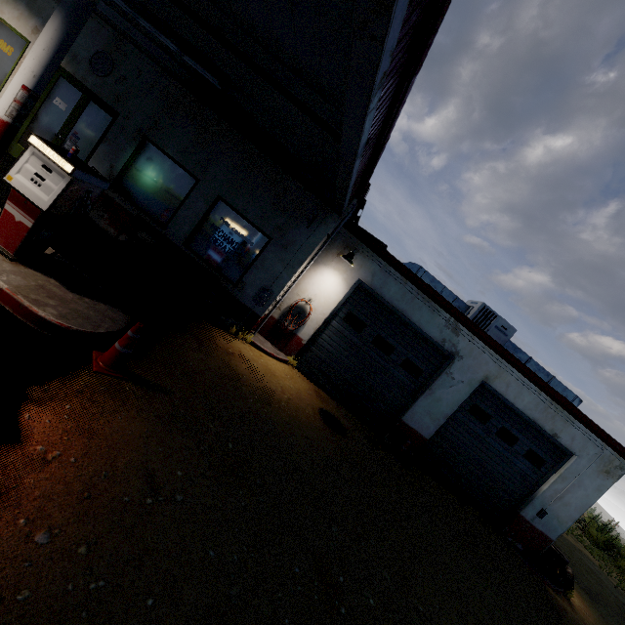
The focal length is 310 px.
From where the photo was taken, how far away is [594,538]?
25.7m

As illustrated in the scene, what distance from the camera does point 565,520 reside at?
30.6ft

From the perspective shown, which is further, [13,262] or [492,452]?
[492,452]

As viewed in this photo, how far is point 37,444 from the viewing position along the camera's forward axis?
2.64 meters

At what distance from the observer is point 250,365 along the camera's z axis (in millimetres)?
7168

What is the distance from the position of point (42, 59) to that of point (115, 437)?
187 inches

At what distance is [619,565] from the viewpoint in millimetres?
24047

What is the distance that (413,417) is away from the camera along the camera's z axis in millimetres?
9164

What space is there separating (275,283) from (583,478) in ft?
34.6

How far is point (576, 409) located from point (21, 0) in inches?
699

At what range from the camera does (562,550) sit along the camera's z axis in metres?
15.5

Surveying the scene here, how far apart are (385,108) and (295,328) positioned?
241 inches

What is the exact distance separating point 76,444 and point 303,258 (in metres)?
5.98

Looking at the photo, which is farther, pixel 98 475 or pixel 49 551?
pixel 98 475

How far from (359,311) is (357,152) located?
18.5 feet

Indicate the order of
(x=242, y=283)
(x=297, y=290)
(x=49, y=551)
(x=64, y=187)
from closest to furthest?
(x=49, y=551)
(x=64, y=187)
(x=242, y=283)
(x=297, y=290)

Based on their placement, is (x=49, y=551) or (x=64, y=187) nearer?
(x=49, y=551)

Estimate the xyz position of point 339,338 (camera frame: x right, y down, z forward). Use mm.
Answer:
(788, 759, 9164)

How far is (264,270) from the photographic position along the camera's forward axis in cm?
797

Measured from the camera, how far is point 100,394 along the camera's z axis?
3.60 meters

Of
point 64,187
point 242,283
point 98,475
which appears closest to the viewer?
point 98,475

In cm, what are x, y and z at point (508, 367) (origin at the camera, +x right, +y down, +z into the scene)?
(556, 157, 887)

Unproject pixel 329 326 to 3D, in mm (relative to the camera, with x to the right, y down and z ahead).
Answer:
(500, 414, 9141)
